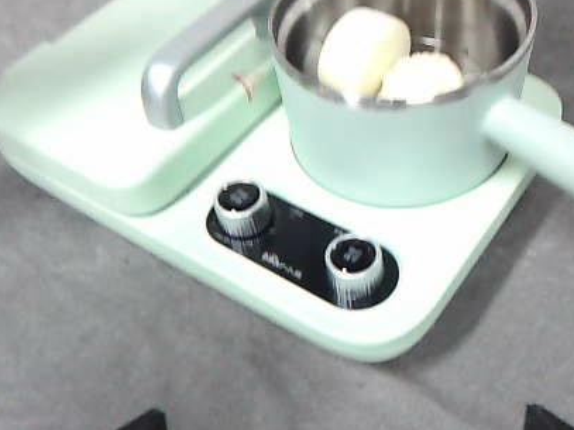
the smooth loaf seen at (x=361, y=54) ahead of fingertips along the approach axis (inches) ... 12
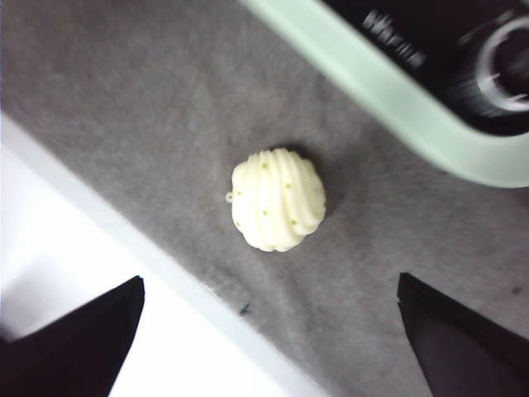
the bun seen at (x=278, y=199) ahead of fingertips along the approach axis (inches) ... 3
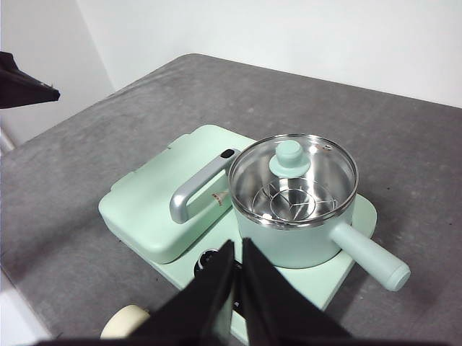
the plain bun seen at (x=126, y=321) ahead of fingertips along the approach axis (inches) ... 8
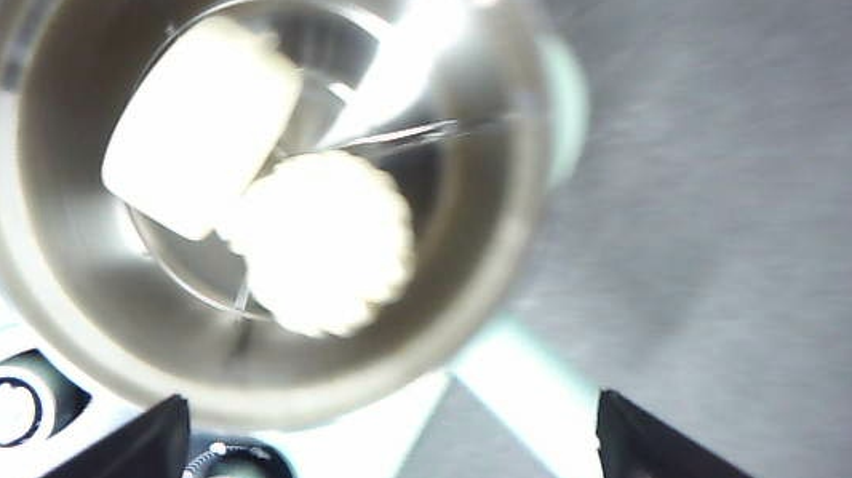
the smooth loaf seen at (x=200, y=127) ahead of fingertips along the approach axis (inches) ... 3
